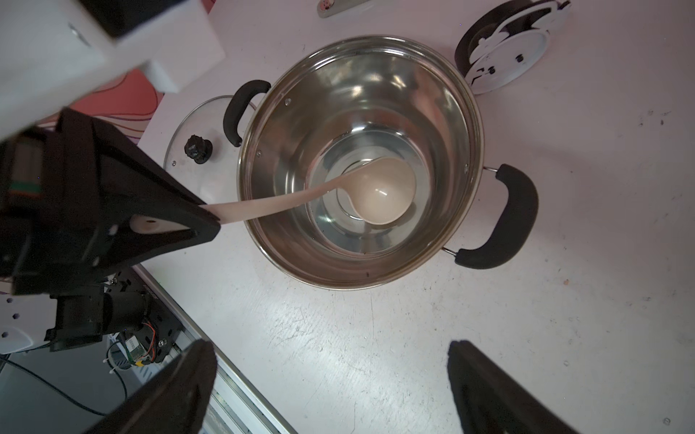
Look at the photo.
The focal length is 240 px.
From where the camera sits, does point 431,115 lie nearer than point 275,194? Yep.
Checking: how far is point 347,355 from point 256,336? 14.6 cm.
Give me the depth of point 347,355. 32.6 cm.
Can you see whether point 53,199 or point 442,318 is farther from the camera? Point 442,318.
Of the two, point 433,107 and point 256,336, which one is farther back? Point 256,336.
